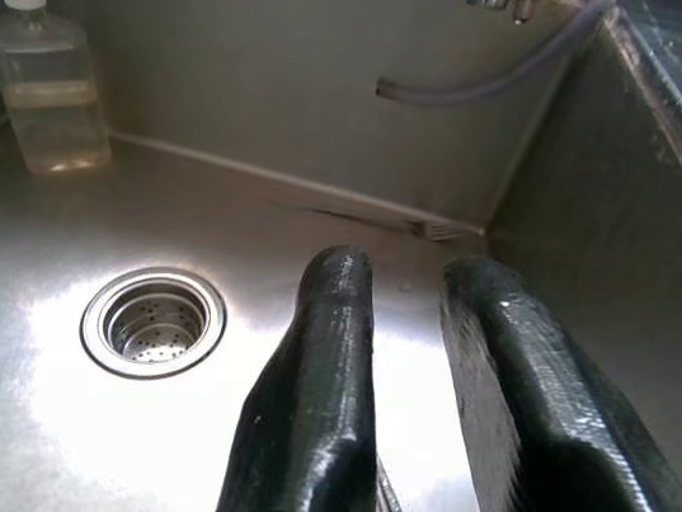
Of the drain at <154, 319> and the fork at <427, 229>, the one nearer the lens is the drain.
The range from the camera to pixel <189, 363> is 38.0 cm.
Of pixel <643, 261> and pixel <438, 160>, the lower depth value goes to pixel <643, 261>.
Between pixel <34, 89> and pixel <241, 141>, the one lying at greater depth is pixel <241, 141>.
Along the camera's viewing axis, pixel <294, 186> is 54.2 cm out.
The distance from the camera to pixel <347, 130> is 49.0 cm.
